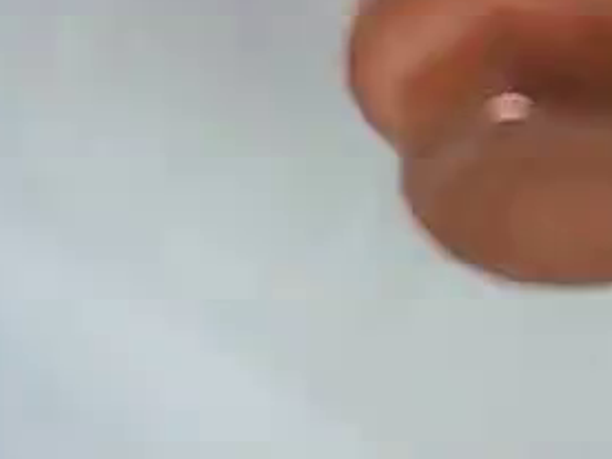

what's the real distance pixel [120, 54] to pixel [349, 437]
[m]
approx. 0.13 m
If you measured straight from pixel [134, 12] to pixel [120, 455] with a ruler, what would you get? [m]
approx. 0.13 m
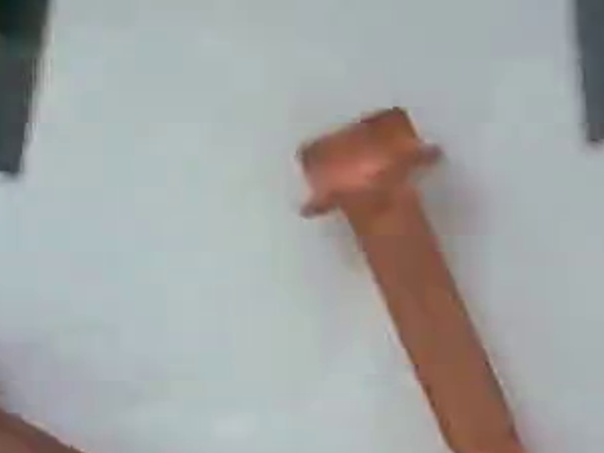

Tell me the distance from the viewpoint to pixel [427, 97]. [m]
approx. 0.26 m
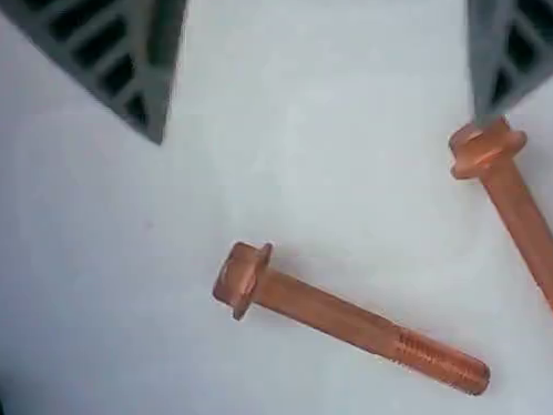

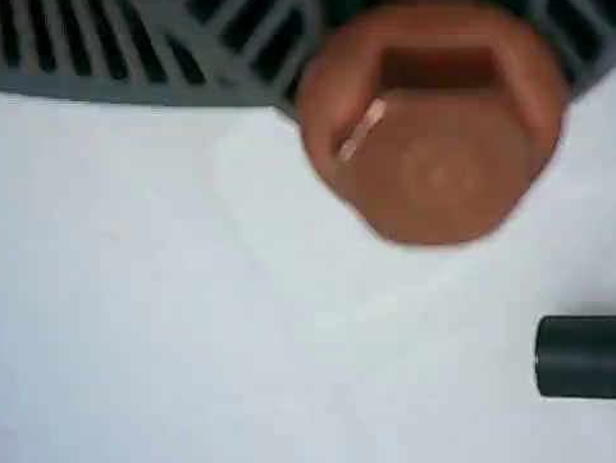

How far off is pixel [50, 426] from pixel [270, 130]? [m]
approx. 0.14 m
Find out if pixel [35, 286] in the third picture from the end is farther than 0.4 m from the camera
no
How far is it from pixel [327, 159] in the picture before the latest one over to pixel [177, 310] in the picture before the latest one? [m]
approx. 0.11 m
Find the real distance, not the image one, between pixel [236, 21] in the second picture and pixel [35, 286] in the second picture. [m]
approx. 0.09 m
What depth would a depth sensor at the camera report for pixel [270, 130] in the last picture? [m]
approx. 0.24 m
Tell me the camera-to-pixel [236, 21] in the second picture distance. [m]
approx. 0.26 m
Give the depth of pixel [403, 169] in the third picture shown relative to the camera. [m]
approx. 0.28 m
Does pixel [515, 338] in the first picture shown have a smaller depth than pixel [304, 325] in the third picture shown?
no
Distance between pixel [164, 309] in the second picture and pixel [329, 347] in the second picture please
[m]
approx. 0.05 m
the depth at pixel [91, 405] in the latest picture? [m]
approx. 0.21 m
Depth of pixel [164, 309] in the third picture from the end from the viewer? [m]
approx. 0.26 m
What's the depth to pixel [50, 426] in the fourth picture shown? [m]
approx. 0.20 m
